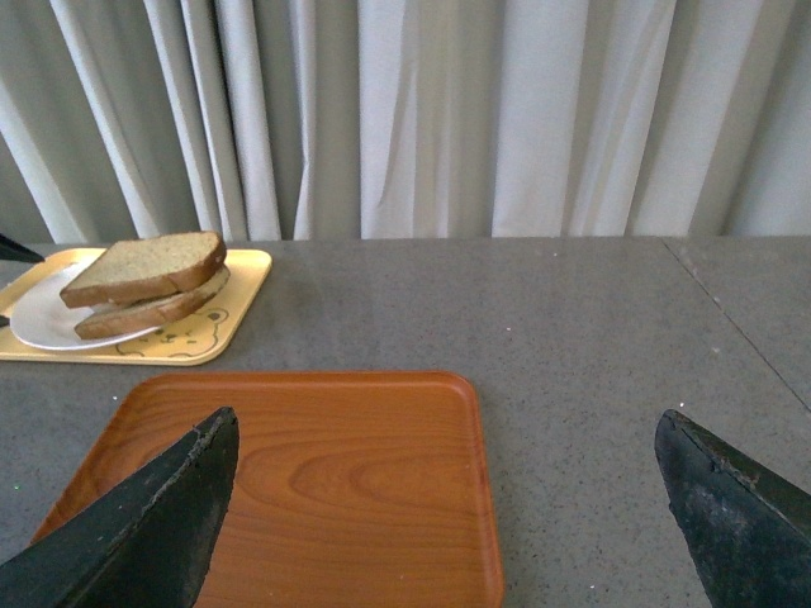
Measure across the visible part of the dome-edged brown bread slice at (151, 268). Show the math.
Real size ≈ 15.1 cm
Edge pixels: (74, 279), (225, 258)
Size in pixels = √((225 − 74)² + (279 − 258)²) = 152 px
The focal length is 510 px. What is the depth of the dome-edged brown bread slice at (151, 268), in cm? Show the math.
Distance = focal length × real size / size in pixels = 510 × 15.1 / 152 = 50.7 cm
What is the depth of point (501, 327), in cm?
52.9
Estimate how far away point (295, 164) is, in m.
0.665
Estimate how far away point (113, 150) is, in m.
0.638
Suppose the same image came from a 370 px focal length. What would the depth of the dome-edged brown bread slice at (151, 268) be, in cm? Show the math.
Distance = focal length × real size / size in pixels = 370 × 15.1 / 152 = 36.8 cm
